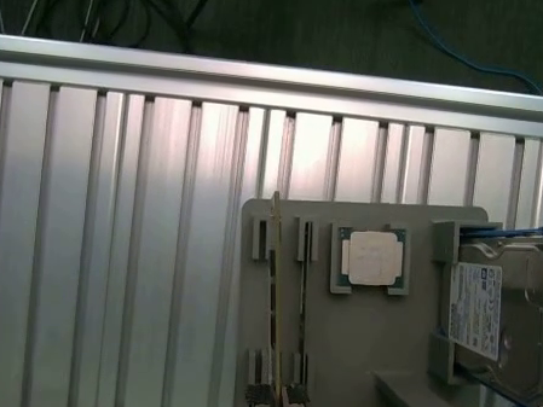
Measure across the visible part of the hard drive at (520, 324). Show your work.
True size ≈ 9.9 cm
Opposite edges: (520, 238), (520, 403)
Apparent size = 403 − 238 = 165 px
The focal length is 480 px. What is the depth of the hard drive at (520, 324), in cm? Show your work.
Distance = focal length × true size / apparent size = 480 × 9.9 / 165 = 28.8 cm
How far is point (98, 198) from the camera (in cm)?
39.9
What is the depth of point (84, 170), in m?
0.40
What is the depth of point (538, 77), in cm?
119.6
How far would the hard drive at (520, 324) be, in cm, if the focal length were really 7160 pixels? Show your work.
Distance = focal length × true size / apparent size = 7160 × 9.9 / 165 = 429.6 cm
